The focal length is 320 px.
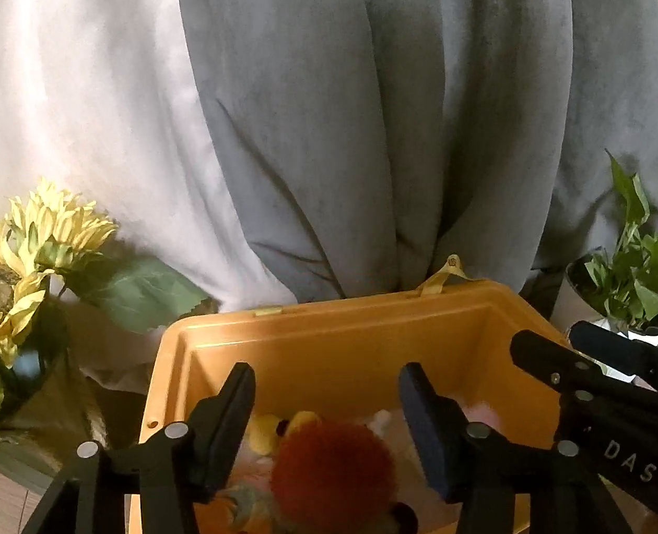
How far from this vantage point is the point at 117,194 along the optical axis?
203mm

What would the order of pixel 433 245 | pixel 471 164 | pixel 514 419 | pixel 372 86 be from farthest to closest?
pixel 433 245 → pixel 471 164 → pixel 514 419 → pixel 372 86

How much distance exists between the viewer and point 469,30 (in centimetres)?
22.8

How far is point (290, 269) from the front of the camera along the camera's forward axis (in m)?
0.352

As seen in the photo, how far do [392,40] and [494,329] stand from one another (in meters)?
0.256

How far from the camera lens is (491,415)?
0.846 ft

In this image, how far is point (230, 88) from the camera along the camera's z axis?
0.230 meters

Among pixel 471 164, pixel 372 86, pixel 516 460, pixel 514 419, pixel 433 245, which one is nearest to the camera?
pixel 516 460

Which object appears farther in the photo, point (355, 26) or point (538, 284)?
point (538, 284)

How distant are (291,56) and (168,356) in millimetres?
215

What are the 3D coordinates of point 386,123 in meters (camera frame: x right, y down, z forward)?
(0.044, -0.112, 0.229)

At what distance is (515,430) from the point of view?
0.223 m

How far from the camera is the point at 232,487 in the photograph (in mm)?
192

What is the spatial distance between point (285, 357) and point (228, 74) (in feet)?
0.768

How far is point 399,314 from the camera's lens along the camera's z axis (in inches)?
9.73

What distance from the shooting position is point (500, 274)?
0.971 feet

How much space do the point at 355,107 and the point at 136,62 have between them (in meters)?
0.173

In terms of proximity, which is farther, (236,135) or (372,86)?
(236,135)

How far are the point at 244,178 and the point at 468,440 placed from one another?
28.8cm

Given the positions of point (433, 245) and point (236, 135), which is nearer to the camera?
point (236, 135)

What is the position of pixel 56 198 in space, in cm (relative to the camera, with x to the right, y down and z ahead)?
(-16.4, -4.5, 13.9)

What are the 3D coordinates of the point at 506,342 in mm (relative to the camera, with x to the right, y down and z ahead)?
(155, 64, 244)

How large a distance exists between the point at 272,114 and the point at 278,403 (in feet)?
0.767
